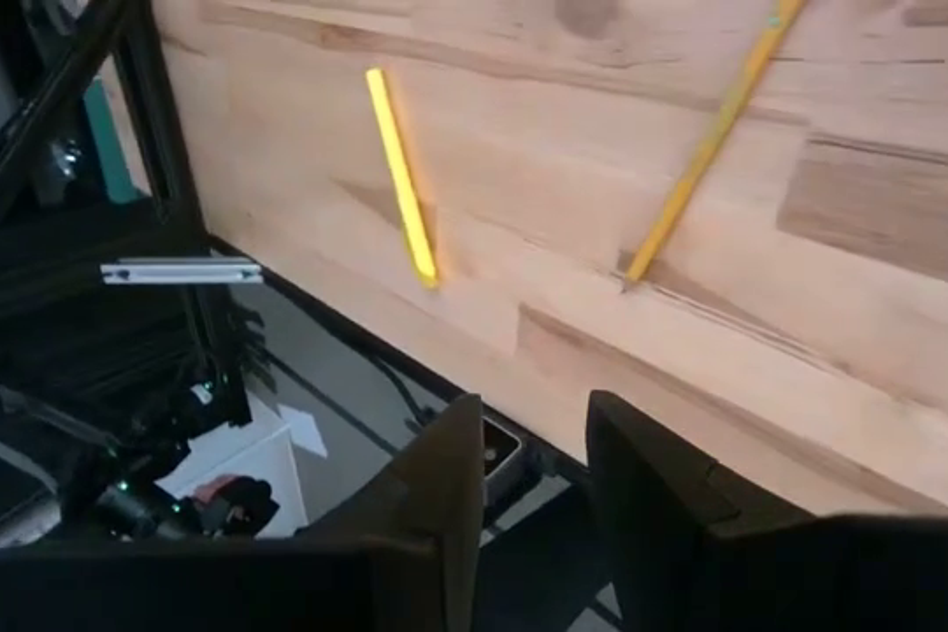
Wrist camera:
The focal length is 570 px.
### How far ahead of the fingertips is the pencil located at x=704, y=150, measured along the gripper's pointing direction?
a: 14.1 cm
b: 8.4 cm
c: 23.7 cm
a

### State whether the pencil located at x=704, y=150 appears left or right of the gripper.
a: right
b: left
a

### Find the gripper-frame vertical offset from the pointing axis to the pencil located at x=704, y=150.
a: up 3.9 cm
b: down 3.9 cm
a

